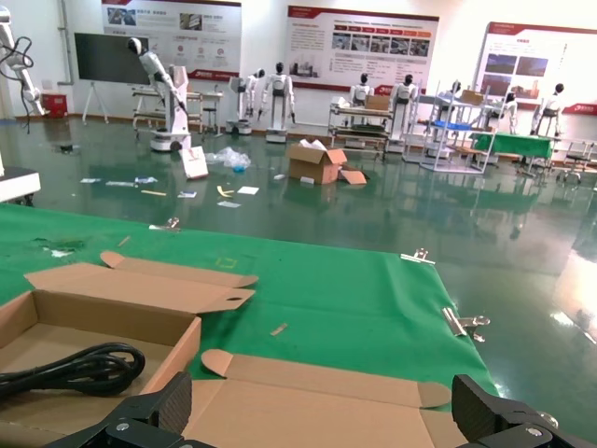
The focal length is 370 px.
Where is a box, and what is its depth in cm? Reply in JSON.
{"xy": [315, 163], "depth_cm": 441.0}
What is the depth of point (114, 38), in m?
6.683
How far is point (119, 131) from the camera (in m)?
6.817
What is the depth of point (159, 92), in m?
5.355
